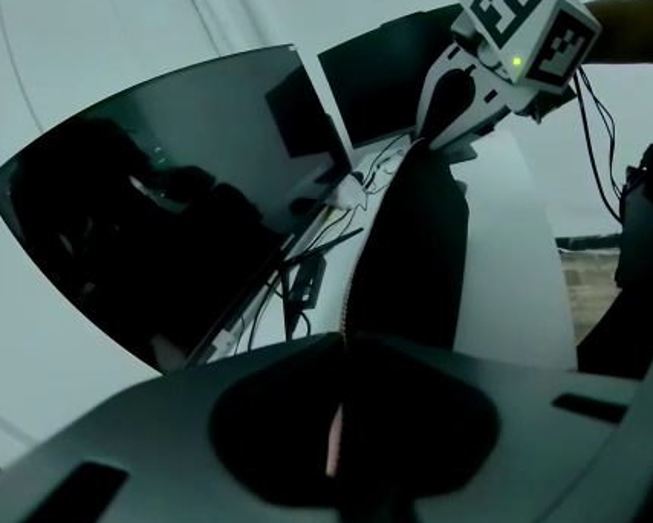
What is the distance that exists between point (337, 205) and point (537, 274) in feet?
1.71

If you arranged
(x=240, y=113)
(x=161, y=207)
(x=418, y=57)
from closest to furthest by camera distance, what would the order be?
(x=161, y=207)
(x=240, y=113)
(x=418, y=57)

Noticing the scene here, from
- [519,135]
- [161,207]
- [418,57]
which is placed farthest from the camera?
[519,135]

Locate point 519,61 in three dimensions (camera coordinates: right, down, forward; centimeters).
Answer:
(12.5, -12.5, 8.5)

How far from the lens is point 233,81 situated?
0.32 metres

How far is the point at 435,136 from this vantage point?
0.20 m

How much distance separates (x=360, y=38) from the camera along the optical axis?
0.46 m

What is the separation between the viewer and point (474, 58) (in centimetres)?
12.4

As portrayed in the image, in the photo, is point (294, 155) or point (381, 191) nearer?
point (294, 155)

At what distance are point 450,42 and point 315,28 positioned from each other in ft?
1.90

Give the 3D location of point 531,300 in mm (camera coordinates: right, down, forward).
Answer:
(289, 67, 262)

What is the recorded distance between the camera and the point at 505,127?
643mm

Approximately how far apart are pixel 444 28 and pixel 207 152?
26.21 inches

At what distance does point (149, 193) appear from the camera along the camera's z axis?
25.7 centimetres

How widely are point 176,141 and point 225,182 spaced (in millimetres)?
98

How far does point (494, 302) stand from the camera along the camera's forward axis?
292mm

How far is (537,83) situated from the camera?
90 millimetres

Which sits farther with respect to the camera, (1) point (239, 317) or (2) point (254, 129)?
(1) point (239, 317)

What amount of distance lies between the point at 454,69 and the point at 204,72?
0.37 m

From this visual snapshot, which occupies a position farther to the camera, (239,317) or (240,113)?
(239,317)

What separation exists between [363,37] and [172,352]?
0.83 meters

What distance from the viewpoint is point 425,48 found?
0.42 meters

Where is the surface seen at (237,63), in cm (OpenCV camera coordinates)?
(-17.2, -35.3, 31.5)
